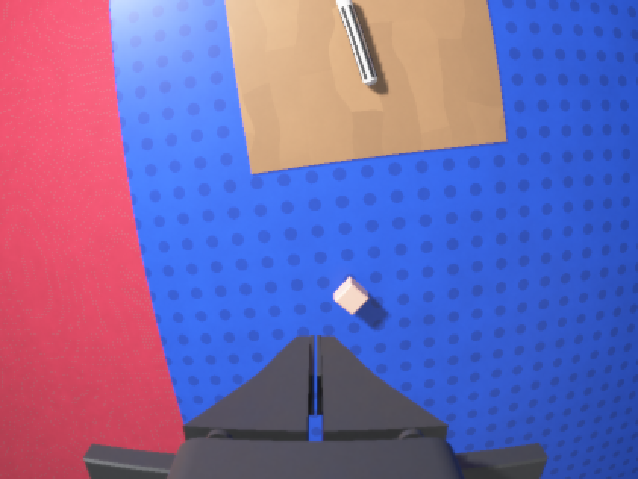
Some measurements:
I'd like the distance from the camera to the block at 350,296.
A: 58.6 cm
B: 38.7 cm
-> B
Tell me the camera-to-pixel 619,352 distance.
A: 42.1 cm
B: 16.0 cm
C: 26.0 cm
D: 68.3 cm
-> A
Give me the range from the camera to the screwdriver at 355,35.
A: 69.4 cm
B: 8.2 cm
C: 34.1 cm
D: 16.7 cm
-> C
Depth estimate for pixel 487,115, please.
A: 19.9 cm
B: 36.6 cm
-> B
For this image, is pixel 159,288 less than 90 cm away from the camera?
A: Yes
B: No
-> A
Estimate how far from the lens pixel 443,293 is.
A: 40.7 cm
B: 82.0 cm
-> A
